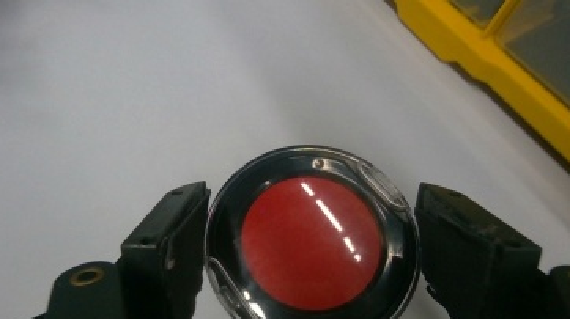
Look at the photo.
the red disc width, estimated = 33 millimeters
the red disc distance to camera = 84 millimeters
